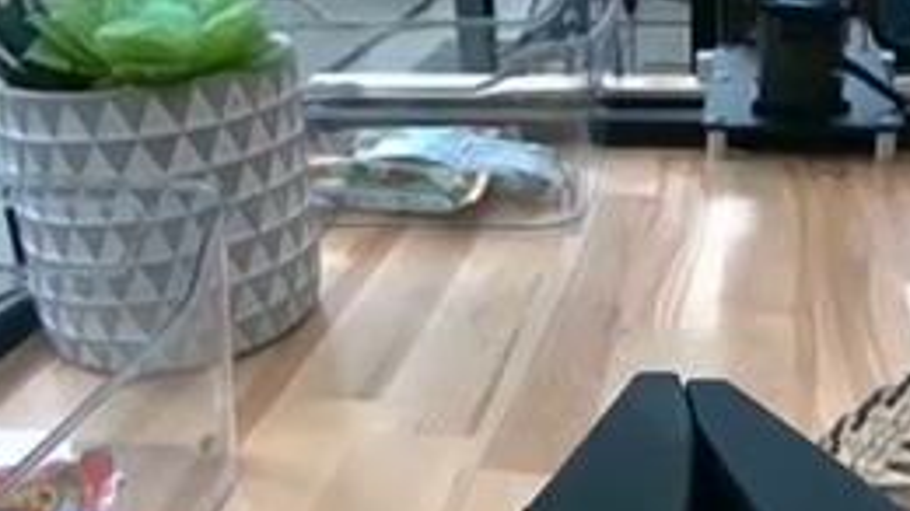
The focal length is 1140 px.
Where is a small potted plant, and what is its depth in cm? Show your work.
Pixel: (141, 57)
Opposite edges: (2, 156), (299, 88)
Size in pixels = sqrt((299 - 2)^2 + (156 - 88)^2) = 305 px
Actual size: about 12.4 cm
Depth = focal length * actual size / size in pixels = 1140 * 12.4 / 305 = 46.3 cm
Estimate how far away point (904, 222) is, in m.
0.63
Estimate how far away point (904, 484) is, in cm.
39.5
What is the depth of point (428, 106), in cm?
83.7
